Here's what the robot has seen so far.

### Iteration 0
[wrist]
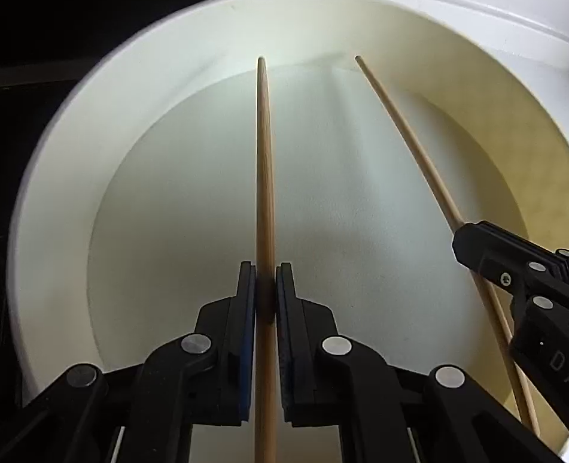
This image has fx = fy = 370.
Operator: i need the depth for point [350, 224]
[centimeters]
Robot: 19.1 cm

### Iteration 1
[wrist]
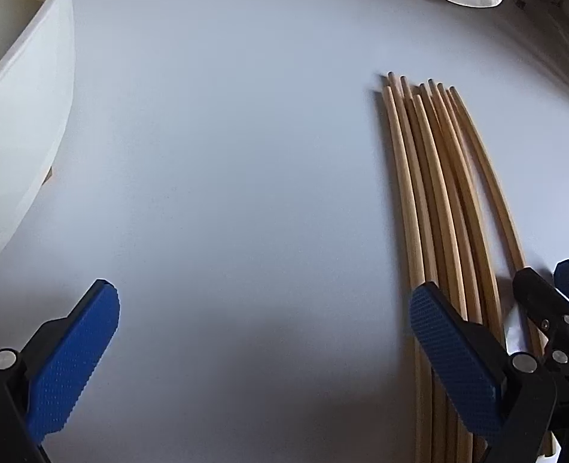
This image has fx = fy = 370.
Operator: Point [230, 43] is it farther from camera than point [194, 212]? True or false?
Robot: True
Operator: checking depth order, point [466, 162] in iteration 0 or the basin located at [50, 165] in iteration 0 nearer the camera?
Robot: The basin located at [50, 165] in iteration 0

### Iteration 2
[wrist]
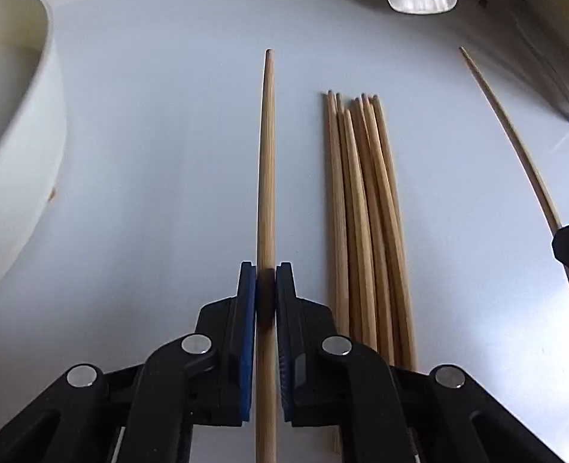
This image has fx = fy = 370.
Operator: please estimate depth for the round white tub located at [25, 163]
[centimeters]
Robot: 14.9 cm
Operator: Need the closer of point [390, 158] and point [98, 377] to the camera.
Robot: Point [98, 377]
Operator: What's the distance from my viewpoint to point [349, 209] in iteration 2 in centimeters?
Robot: 22.1 cm
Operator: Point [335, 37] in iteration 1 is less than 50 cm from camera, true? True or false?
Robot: True
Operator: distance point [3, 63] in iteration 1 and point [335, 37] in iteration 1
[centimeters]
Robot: 21.1 cm
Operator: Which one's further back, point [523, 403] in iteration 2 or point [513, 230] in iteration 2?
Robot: Point [513, 230] in iteration 2
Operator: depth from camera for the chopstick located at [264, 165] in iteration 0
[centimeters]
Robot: 16.2 cm
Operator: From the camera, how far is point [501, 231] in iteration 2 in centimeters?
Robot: 23.0 cm
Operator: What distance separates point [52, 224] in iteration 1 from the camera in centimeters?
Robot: 14.4 cm
